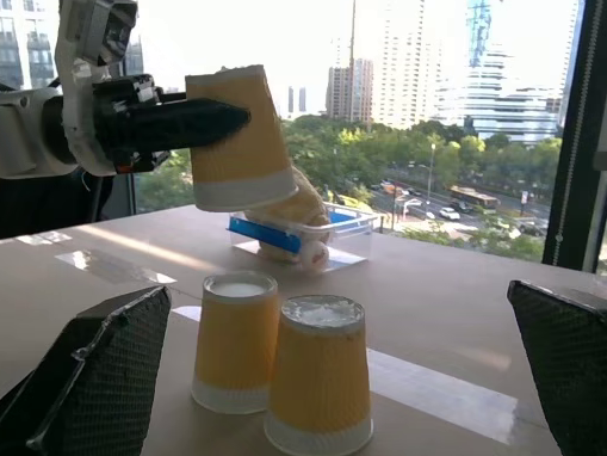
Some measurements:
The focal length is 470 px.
Operator: How far away from the viewer does the spot at (197,84) sit?
A: 64.6 cm B: 30.7 cm
Robot: B
Operator: What's the distance to the spot at (310,290) from the camera position?
A: 52.5 cm B: 34.5 cm C: 22.7 cm
Robot: A
Operator: What is the depth value of the spot at (36,441)?
A: 5.5 cm B: 8.9 cm
Robot: A
Operator: Depth order question: does the spot at (463,394) come after the spot at (357,321) going away from the camera?
A: Yes B: No
Robot: A
Operator: Compute the depth of the spot at (352,285) in camera coordinates.
A: 53.8 cm B: 106.4 cm
Robot: A
Operator: Distance of the spot at (194,417) from the lens?
A: 31.4 cm B: 19.1 cm C: 51.6 cm
Robot: A
